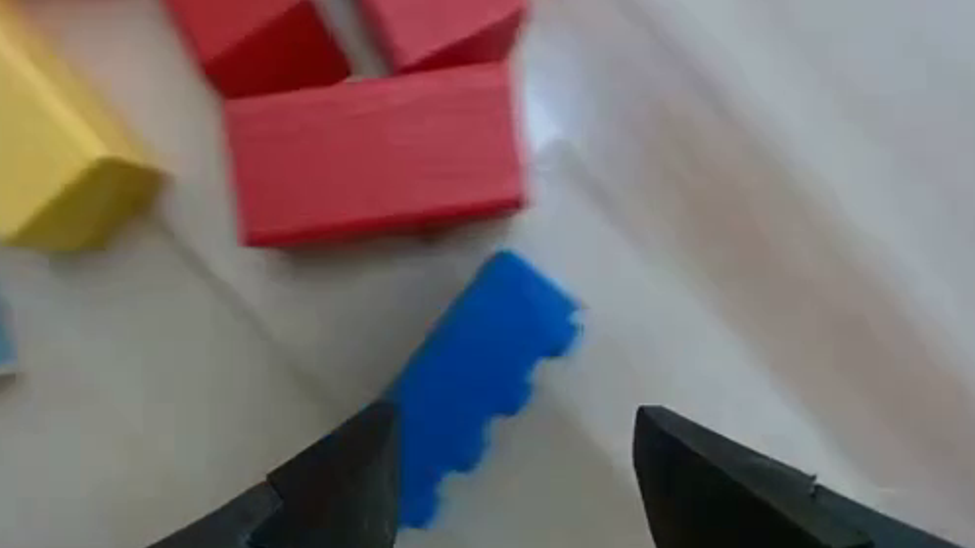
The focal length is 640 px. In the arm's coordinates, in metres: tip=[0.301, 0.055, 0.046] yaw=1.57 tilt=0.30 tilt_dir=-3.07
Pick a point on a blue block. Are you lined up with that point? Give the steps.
Blue block: at (486, 406)
Spot straight below the gripper: (520, 407)
Error right in the picture ≈ -0.007 m
Error up in the picture ≈ 0.000 m
Picture right, in the arm's axes = (cos(yaw), sin(yaw)) = (cos(1.57), sin(1.57)) = (0.001, 1.000)
Picture up, in the arm's axes = (-sin(yaw), cos(yaw)) = (-1.000, 0.001)
Move = error right × picture right + error up × picture up = -0.007 × (0.001, 1.000) + 0.000 × (-1.000, 0.001) = (0.000, -0.007) m
Goal = tip + move = (0.301, 0.055) + (0.000, -0.007) = (0.301, 0.048) m
Distance to move = √(0.000² + (-0.007)²) = 0.007 m
Lined up (within 0.02 m)? 0.007 < 0.02, so yes
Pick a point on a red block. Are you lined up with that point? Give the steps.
Red block: at (374, 155)
Spot straight below the gripper: (520, 407)
Error right in the picture ≈ -0.029 m
Error up in the picture ≈ 0.050 m
Picture right, in the arm's axes = (cos(yaw), sin(yaw)) = (cos(1.57), sin(1.57)) = (0.001, 1.000)
Picture up, in the arm's axes = (-sin(yaw), cos(yaw)) = (-1.000, 0.001)
Move = error right × picture right + error up × picture up = -0.029 × (0.001, 1.000) + 0.050 × (-1.000, 0.001) = (-0.050, -0.029) m
Goal = tip + move = (0.301, 0.055) + (-0.050, -0.029) = (0.251, 0.026) m
Distance to move = √((-0.050)² + (-0.029)²) = 0.058 m
Lined up (within 0.02 m)? 0.058 ≥ 0.02, so no
